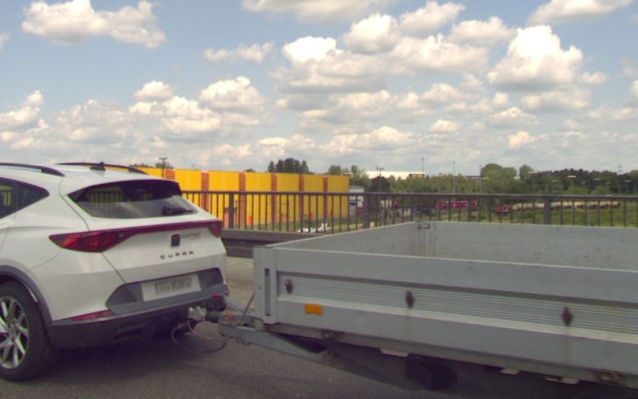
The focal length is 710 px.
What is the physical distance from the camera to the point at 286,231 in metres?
4.42

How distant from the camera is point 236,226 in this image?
4197mm

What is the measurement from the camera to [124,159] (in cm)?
489

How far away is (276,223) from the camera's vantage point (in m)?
4.46

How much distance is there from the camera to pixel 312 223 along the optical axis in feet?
15.7

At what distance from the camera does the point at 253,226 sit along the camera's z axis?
4263mm
